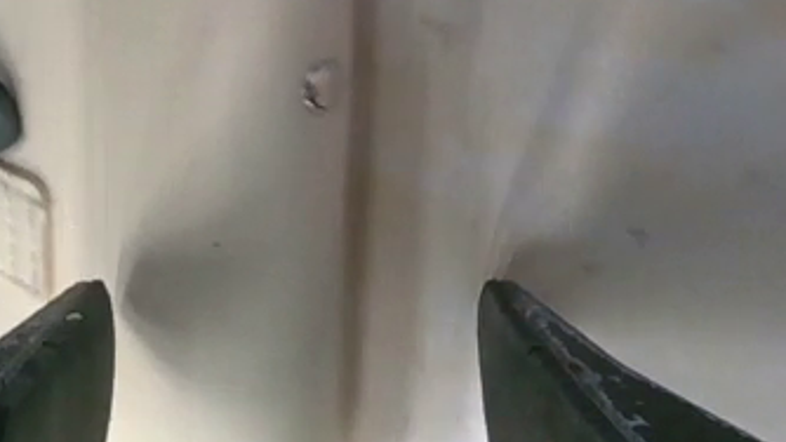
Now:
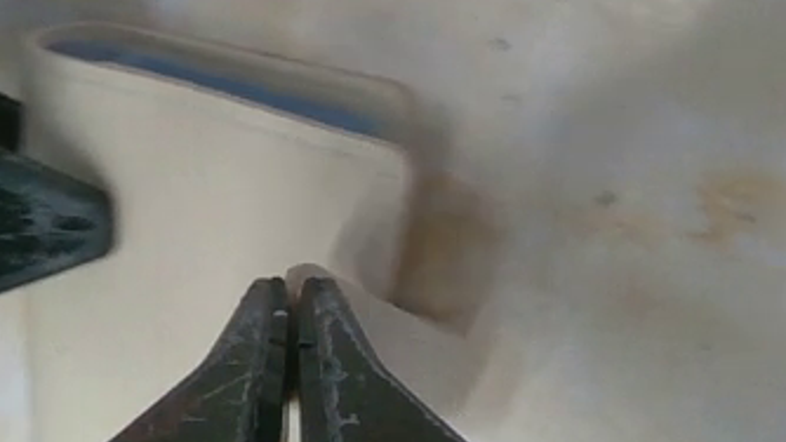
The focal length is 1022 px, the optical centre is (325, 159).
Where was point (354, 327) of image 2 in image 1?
on the gripper
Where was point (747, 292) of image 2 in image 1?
out of view
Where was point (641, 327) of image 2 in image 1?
out of view
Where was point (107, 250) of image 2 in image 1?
moved
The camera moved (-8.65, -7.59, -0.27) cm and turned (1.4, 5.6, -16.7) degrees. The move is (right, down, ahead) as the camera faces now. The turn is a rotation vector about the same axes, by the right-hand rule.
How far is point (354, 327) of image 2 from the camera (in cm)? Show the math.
Same point in image 1: it moves with the camera, so can't triangulate
Depth: about 12.1 cm
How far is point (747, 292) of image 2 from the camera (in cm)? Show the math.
Same point in image 1: out of view, so can't triangulate
Depth: about 14.7 cm
